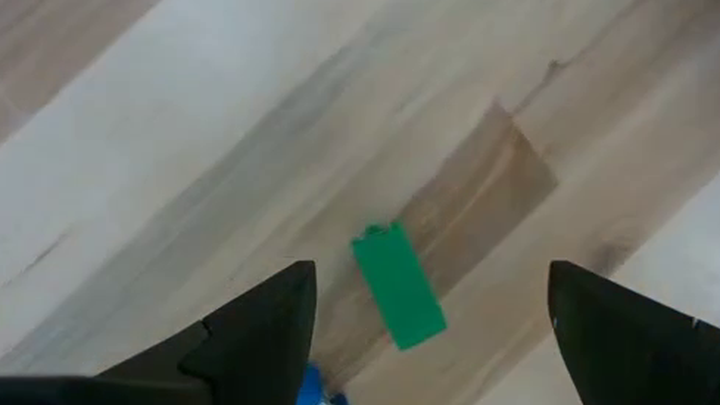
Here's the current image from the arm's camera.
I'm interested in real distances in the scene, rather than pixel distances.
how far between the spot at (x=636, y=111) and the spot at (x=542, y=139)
Straight line: 0.039 m.

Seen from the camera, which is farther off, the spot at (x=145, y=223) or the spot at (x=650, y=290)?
The spot at (x=650, y=290) lies farther out.

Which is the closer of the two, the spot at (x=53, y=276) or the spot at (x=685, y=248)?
Pretty sure it's the spot at (x=53, y=276).

